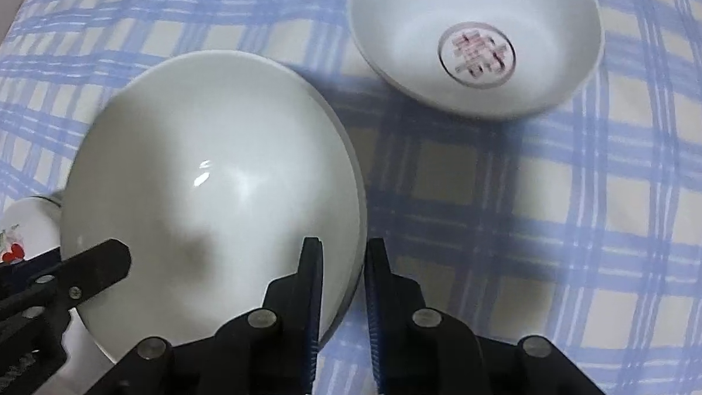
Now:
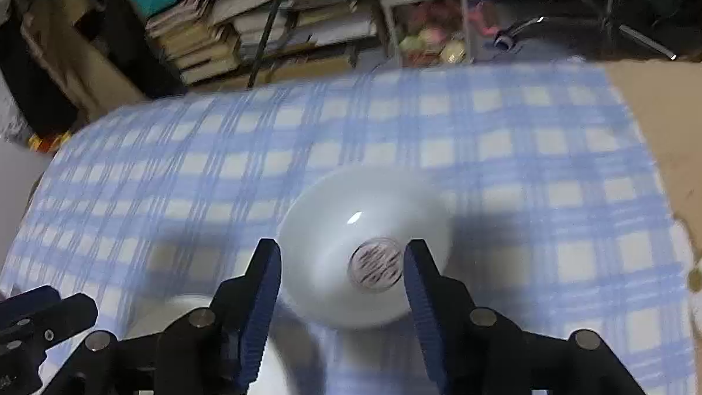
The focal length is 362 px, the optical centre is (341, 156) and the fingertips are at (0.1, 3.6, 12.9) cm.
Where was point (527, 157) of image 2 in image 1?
out of view
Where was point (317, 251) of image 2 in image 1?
[397, 22]
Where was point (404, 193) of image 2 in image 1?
out of view
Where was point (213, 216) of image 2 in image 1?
out of view
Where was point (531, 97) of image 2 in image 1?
out of view
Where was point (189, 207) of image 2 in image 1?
out of view
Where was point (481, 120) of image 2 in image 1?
out of view
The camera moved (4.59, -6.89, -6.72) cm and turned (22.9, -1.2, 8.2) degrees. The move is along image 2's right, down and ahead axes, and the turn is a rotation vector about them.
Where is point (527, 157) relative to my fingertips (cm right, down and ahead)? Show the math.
Match in image 1: out of view, so can't triangulate
Depth: about 26.6 cm
Right of the camera: about 15.1 cm
Down from the camera: about 0.0 cm
Offset = (right, down, depth) - fingertips = (15.1, 0.0, 26.6) - (0.1, 3.6, 12.9) = (15.0, -3.6, 13.7) cm
Would the fingertips close on that exact spot? no
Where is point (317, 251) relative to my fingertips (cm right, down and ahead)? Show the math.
Match in image 1: (397, 22)
Lens distortion: too large to triangulate
Depth: about 26.0 cm
Right of the camera: about -1.8 cm
Down from the camera: about 7.0 cm
Offset = (right, down, depth) - fingertips = (-1.8, 7.0, 26.0) - (0.1, 3.6, 12.9) = (-1.9, 3.4, 13.1) cm
Would the fingertips close on that exact spot? no
